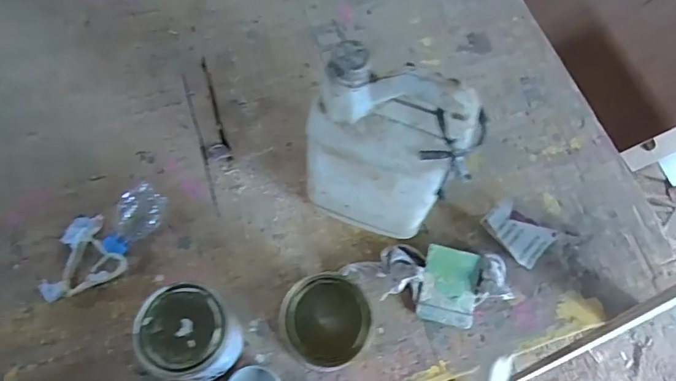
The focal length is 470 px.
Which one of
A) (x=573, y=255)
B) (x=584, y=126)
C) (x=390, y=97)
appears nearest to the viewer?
(x=390, y=97)

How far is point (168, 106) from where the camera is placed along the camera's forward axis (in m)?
0.801

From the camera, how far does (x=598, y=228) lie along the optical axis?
768 millimetres

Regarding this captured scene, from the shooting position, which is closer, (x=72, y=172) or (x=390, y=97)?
(x=390, y=97)

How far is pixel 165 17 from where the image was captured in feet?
2.877

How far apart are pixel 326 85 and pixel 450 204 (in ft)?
1.145

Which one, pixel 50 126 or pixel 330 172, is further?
pixel 50 126

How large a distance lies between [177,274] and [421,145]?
1.351 feet

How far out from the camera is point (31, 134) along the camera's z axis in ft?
2.525

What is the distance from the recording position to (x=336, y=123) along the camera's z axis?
1.660 feet

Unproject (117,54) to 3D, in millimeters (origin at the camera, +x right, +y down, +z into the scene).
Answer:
(-392, -240, 832)

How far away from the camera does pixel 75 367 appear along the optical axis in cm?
61.9

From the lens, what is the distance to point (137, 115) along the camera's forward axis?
2.610 feet

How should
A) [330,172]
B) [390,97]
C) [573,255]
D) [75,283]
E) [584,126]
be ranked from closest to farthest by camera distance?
[390,97]
[330,172]
[75,283]
[573,255]
[584,126]

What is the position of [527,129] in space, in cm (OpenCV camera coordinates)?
(33.8, -10.8, 83.4)

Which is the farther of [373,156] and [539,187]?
[539,187]

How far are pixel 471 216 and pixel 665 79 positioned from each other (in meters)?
0.949

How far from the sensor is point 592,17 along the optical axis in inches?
56.74

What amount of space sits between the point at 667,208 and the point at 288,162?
1.523 meters

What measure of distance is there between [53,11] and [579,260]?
3.262 ft

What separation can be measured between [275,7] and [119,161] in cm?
41.7

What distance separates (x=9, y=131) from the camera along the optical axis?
30.14 inches

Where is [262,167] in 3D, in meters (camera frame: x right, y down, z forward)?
(-0.123, -0.038, 0.767)
